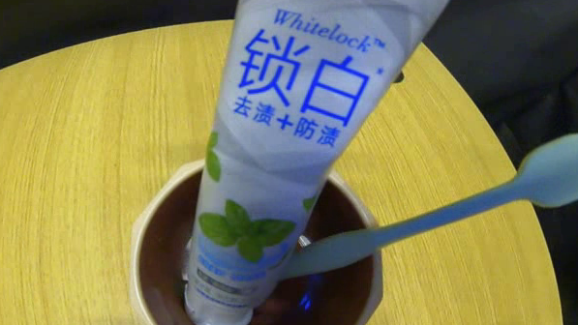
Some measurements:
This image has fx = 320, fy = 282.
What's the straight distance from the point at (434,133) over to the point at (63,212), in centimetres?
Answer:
That's roughly 49.8 centimetres.
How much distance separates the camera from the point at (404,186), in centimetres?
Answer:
Depth: 36.9 centimetres.
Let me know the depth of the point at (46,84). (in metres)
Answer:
The camera is 0.334 metres from the point at (46,84).
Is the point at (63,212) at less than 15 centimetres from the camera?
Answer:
No
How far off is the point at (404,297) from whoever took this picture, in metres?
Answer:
About 0.286 metres from the camera.
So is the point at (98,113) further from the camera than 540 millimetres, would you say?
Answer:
No
